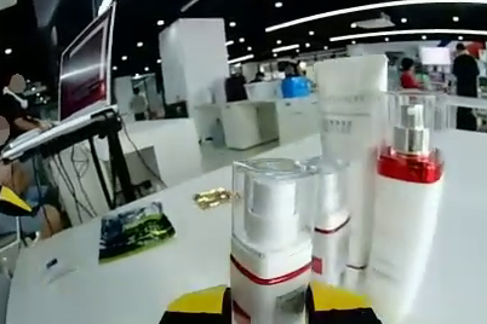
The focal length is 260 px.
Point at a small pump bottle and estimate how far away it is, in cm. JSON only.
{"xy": [269, 277], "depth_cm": 8.9}
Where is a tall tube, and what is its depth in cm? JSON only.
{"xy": [353, 150], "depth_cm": 15.3}
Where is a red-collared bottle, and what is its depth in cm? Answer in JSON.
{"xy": [406, 217], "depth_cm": 12.6}
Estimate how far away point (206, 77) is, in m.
4.194
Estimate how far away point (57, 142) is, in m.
0.351
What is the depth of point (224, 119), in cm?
389.4
